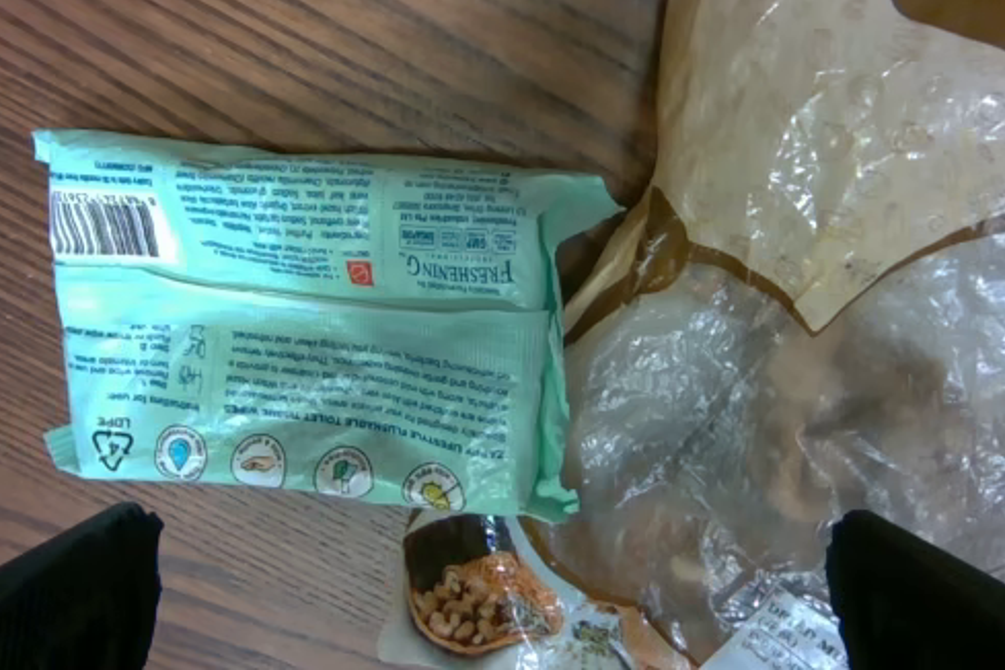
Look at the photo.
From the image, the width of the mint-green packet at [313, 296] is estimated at 6.8 cm.
